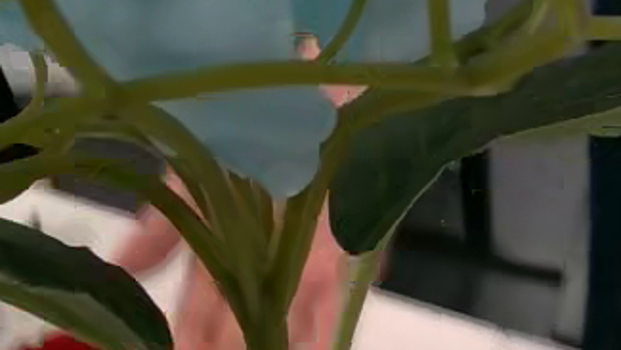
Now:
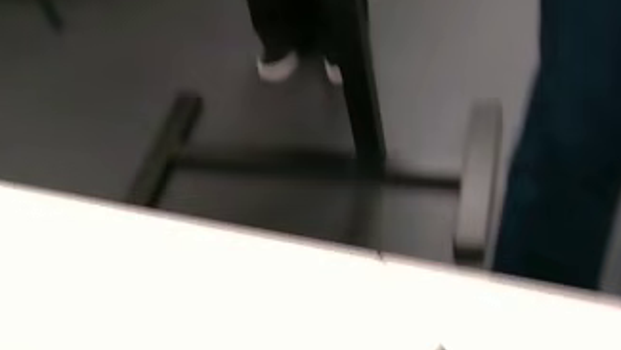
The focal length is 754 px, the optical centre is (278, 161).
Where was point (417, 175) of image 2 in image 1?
[522, 260]
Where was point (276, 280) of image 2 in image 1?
[414, 340]
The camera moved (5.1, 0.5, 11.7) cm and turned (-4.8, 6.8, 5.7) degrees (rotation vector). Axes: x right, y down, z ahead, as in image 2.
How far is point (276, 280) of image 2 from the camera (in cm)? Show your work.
Match in image 1: (414, 340)
Lens distortion: small
Without the rotation = (414, 340) rotated by (4.8, -6.8, -5.7) degrees = (335, 263)
Parallax in x = 335 − 276 = 59 px
Pixels from centre = 335 − 278 = 57 px
Depth = (focal length × move right − pixels from centre × move ahead) ÷ parallax = (754 × 5.1 − 57 × 11.7) ÷ 59 = (3845.4 − 666.9) ÷ 59 = 3178.5 ÷ 59 = 53.9 cm
